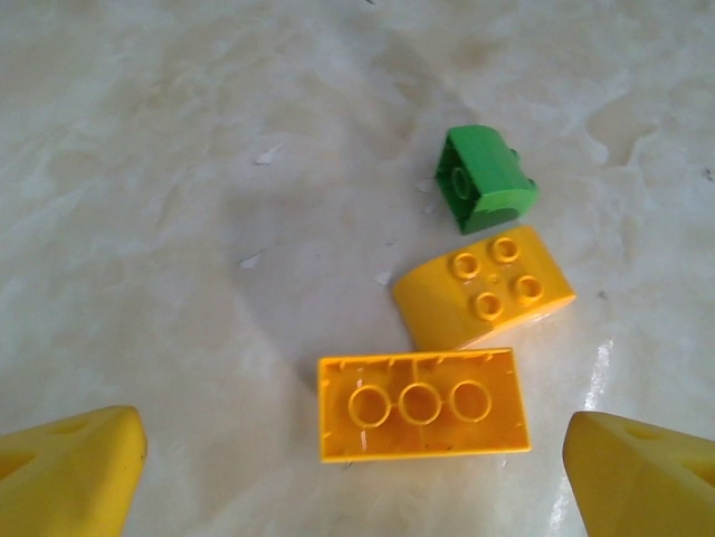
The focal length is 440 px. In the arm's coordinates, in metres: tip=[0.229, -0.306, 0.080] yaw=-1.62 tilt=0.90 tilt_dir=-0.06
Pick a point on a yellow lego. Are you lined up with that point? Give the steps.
Yellow lego: at (503, 282)
Going straight down, the gripper lands at: (350, 447)
Gap right in the picture ≈ 0.053 m
Gap up in the picture ≈ 0.055 m
Picture right, in the arm's axes = (cos(yaw), sin(yaw)) = (cos(-1.62), sin(-1.62)) = (-0.049, -0.999)
Picture up, in the arm's axes = (-sin(yaw), cos(yaw)) = (0.999, -0.049)
Move = gap right · picture right + gap up · picture up = 0.053 · (-0.049, -0.999) + 0.055 · (0.999, -0.049) = (0.052, -0.056) m
New position = tip + move = (0.229, -0.306) + (0.052, -0.056) = (0.281, -0.362) m
Distance to move = √(0.052² + (-0.056)²) = 0.076 m
Lined up (within 0.02 m)? 0.076 ≥ 0.02, so no
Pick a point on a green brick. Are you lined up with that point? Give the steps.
Green brick: at (485, 187)
Going straight down, the gripper lands at: (350, 447)
Gap right in the picture ≈ 0.048 m
Gap up in the picture ≈ 0.085 m
Picture right, in the arm's axes = (cos(yaw), sin(yaw)) = (cos(-1.62), sin(-1.62)) = (-0.049, -0.999)
Picture up, in the arm's axes = (-sin(yaw), cos(yaw)) = (0.999, -0.049)
Move = gap right · picture right + gap up · picture up = 0.048 · (-0.049, -0.999) + 0.085 · (0.999, -0.049) = (0.083, -0.052) m
New position = tip + move = (0.229, -0.306) + (0.083, -0.052) = (0.312, -0.358) m
Distance to move = √(0.083² + (-0.052)²) = 0.098 m
Lined up (within 0.02 m)? 0.098 ≥ 0.02, so no
